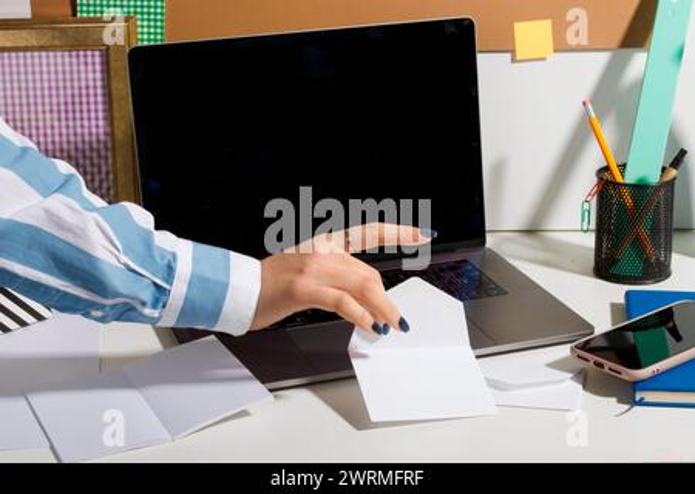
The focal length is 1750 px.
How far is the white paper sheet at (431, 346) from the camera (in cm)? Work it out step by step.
Edges: (409, 278), (456, 418)
Real size across the line of sight ≈ 13.6 cm
Apparent size = √((456 - 409)² + (418 - 278)²) = 148 px
Depth = focal length × real size / apparent size = 1750 × 13.6 / 148 = 160.8 cm
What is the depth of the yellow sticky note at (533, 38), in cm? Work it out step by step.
Edges: (533, 20), (533, 60)
Real size across the line of sight ≈ 4.4 cm
Apparent size = 60 - 20 = 40 px
Depth = focal length × real size / apparent size = 1750 × 4.4 / 40 = 192.5 cm
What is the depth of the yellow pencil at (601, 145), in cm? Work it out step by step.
Edges: (584, 100), (619, 182)
Real size across the line of sight ≈ 9.5 cm
Apparent size = √((619 - 584)² + (182 - 100)²) = 89 px
Depth = focal length × real size / apparent size = 1750 × 9.5 / 89 = 186.8 cm
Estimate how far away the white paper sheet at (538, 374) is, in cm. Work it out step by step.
Edges: (485, 380), (584, 370)
Real size across the line of sight ≈ 9.3 cm
Apparent size = √((584 - 485)² + (380 - 370)²) = 100 px
Depth = focal length × real size / apparent size = 1750 × 9.3 / 100 = 162.8 cm
